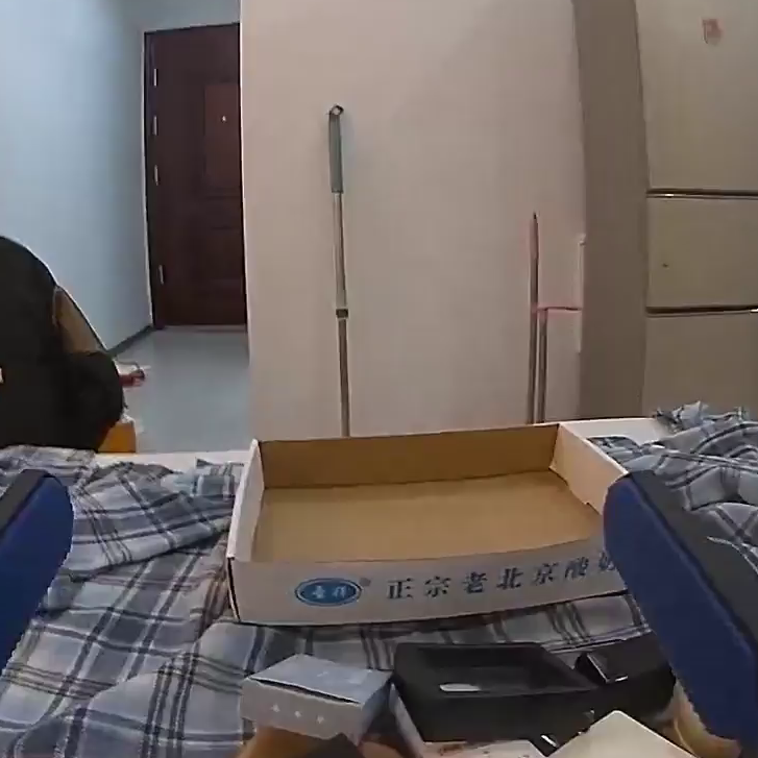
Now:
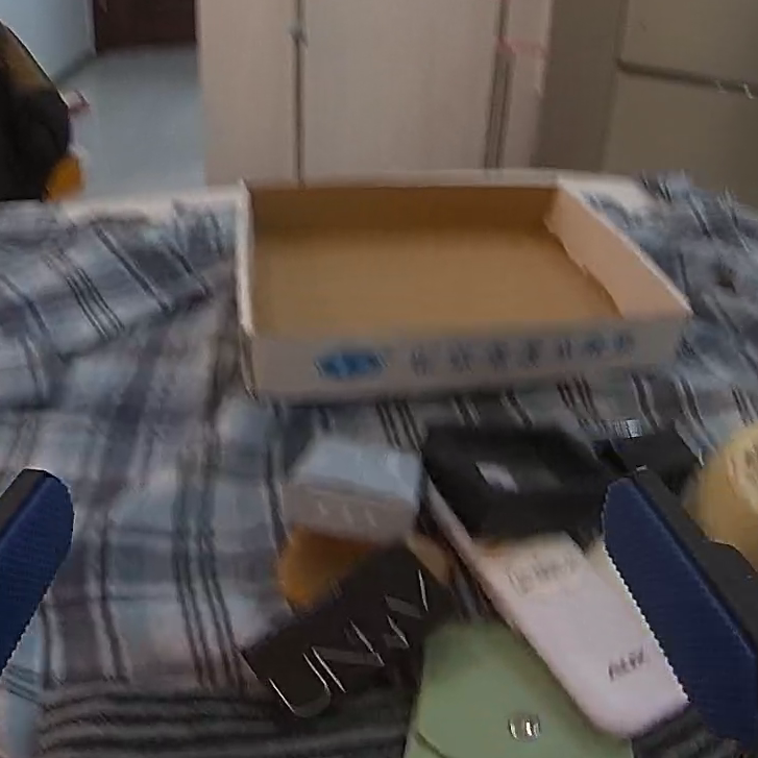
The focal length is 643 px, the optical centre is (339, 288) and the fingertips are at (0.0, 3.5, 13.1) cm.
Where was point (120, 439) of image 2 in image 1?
[113, 649]
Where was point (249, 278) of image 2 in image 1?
[245, 515]
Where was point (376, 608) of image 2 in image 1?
out of view
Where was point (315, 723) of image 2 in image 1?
out of view
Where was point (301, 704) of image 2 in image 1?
out of view
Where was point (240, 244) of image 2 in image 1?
[242, 486]
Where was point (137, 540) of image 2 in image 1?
[109, 727]
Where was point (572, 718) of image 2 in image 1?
out of view
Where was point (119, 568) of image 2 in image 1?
[87, 747]
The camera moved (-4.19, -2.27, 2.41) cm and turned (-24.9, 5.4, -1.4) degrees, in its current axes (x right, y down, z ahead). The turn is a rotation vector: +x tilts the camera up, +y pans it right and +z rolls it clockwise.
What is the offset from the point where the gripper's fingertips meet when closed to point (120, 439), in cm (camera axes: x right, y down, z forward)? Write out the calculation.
Match in image 1: (113, 649)
Lens distortion: too large to triangulate
Depth by eye ≈ 29.6 cm
Right of the camera ≈ -10.8 cm
Down from the camera ≈ 7.4 cm
From the fingertips = (right, down, depth) − fingertips = (-10.8, 7.4, 29.6) − (0.0, 3.5, 13.1) = (-10.8, 3.9, 16.5) cm
Between the fingers? no
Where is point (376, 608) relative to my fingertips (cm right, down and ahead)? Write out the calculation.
Match in image 1: out of view, so can't triangulate
Depth by eye ≈ 19.1 cm
Right of the camera ≈ 1.2 cm
Down from the camera ≈ 10.4 cm
From the fingertips = (right, down, depth) − fingertips = (1.2, 10.4, 19.1) − (0.0, 3.5, 13.1) = (1.2, 6.9, 6.0) cm
Between the fingers? no
